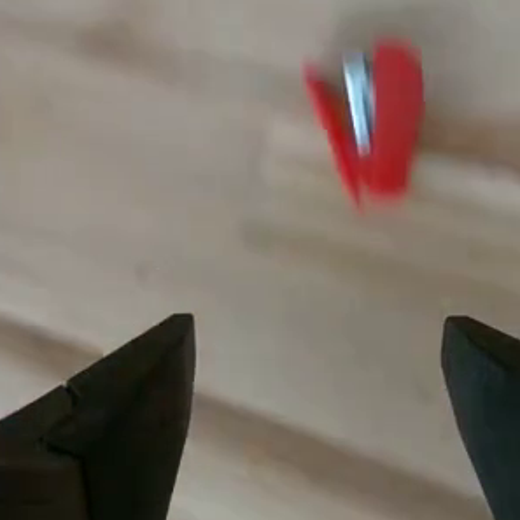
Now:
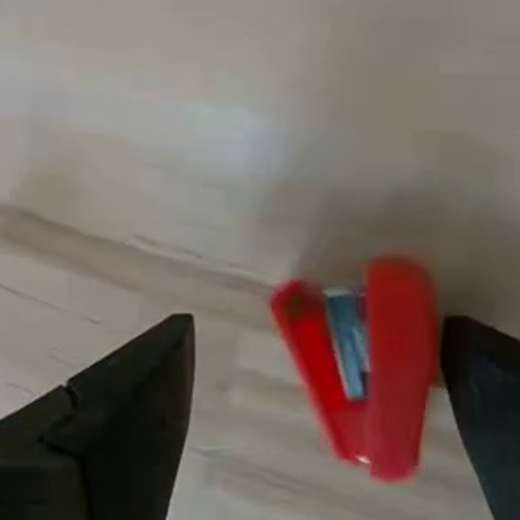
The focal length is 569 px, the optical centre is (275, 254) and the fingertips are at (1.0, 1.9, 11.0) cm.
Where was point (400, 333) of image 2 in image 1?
[395, 107]
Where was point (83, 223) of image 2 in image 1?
[152, 34]
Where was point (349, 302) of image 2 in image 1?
[363, 64]
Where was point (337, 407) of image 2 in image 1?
[351, 151]
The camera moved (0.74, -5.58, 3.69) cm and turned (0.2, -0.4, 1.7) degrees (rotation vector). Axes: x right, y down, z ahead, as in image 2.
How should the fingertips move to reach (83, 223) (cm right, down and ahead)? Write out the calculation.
Match in image 1: (152, 34)
Lens distortion: small
With the camera's turn undone = (152, 34) rotated by (-0.2, 0.4, -1.7) degrees = (150, 40)
Parallax in y = 40 - 223 = -183 px
Pixels from centre = 40 - 254 = -214 px
Depth = (focal length · move down - pixels from centre · move ahead) / parallax = (569 · (-5.58) - (-214) · 3.69) / (-183) = (-3175.02 - (-789.66)) / (-183) = -2385.36 / (-183) = 13.0 cm
Right of the camera = (x - centre x) · depth / focal length = (83 - 275) · 13.0 / 569 = -4.4 cm
Down from the camera = (y - centre y) · depth / focal length = (223 - 254) · 13.0 / 569 = -0.7 cm
Offset = (right, down, depth) - fingertips = (-4.4, -0.7, 13.0) - (1.0, 1.9, 11.0) = (-5.4, -2.6, 2.0) cm
Between the fingers? no
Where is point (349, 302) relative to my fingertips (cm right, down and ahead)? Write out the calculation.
Match in image 1: (363, 64)
Lens distortion: small
With the camera's turn undone = (363, 64) rotated by (-0.2, 0.4, -1.7) degrees = (361, 63)
Parallax in y = 63 - 302 = -239 px
Pixels from centre = 63 - 254 = -191 px
Depth = (focal length · move down - pixels from centre · move ahead) / parallax = (569 · (-5.58) - (-191) · 3.69) / (-239) = (-3175.02 - (-704.79)) / (-239) = -2470.23 / (-239) = 10.3 cm
Right of the camera = (x - centre x) · depth / focal length = (349 - 275) · 10.3 / 569 = 1.3 cm
Down from the camera = (y - centre y) · depth / focal length = (302 - 254) · 10.3 / 569 = 0.9 cm
Offset = (right, down, depth) - fingertips = (1.3, 0.9, 10.3) - (1.0, 1.9, 11.0) = (0.3, -1.0, -0.7) cm
Between the fingers? maybe
